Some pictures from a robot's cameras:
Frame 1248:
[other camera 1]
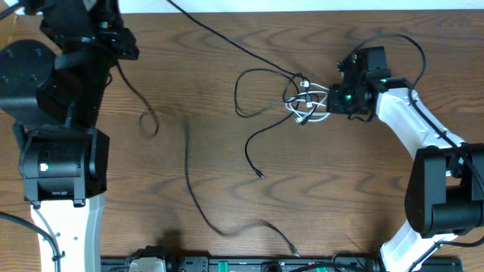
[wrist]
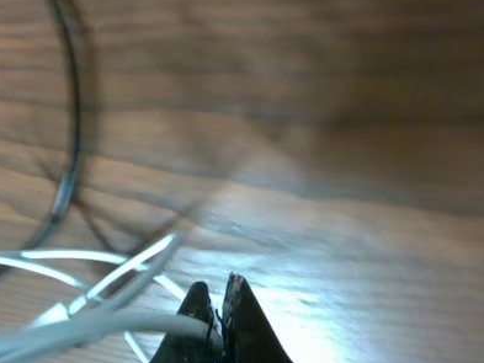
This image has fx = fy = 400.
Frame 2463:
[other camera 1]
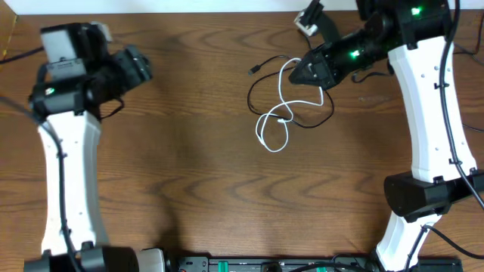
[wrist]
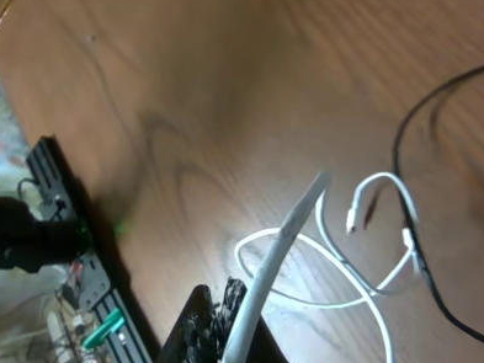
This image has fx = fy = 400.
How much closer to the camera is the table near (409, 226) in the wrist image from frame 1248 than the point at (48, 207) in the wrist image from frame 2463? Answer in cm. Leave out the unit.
46.2

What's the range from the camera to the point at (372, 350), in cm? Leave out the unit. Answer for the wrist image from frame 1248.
15.0

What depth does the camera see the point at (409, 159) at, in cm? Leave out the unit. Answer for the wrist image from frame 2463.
38.6

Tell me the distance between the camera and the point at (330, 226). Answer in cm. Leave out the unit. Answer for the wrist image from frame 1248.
14.8

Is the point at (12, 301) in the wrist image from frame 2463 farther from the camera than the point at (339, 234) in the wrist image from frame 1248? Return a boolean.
true

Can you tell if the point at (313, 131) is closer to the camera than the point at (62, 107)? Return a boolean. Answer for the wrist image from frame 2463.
true

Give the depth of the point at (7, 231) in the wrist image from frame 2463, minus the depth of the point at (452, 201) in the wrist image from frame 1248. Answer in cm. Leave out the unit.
31.3

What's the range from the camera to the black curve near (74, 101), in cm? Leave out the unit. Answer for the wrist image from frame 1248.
16.5

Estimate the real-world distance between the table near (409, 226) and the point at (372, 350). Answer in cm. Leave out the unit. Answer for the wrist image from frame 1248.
4.8

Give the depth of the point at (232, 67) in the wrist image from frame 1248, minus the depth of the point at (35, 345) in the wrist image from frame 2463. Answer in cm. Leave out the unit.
-145.2

